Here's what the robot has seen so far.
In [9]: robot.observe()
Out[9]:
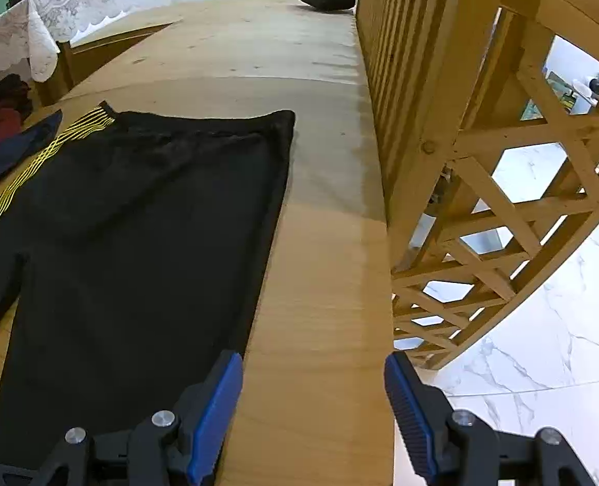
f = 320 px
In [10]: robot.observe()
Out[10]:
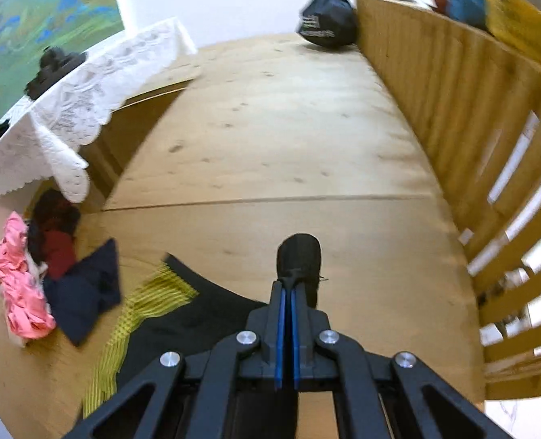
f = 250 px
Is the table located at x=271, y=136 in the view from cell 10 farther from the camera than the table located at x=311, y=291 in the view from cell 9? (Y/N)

Y.

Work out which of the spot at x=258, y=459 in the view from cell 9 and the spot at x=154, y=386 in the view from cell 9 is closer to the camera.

The spot at x=258, y=459 in the view from cell 9.

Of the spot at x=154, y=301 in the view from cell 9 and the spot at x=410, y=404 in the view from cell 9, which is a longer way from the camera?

The spot at x=154, y=301 in the view from cell 9.

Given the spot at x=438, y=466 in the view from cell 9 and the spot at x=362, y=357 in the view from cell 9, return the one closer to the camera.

The spot at x=438, y=466 in the view from cell 9.

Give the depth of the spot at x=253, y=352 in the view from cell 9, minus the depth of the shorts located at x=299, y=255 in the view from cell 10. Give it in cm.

8.0cm.

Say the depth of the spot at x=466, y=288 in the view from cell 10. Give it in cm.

25.6cm.

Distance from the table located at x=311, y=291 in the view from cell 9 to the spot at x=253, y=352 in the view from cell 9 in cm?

6.7cm.

